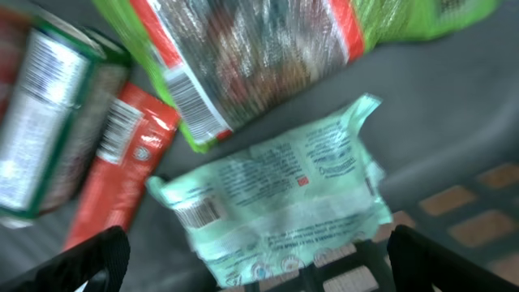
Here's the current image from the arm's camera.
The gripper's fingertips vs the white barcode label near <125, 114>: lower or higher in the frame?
Lower.
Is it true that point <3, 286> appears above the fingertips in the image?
No.
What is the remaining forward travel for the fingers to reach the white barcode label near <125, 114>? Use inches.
Approximately 2.5 inches.
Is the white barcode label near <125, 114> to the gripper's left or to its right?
Left.
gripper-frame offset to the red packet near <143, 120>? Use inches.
Left: 2.5 inches, then up: 0.9 inches, then forward: 2.5 inches.
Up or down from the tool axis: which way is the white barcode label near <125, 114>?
Up.
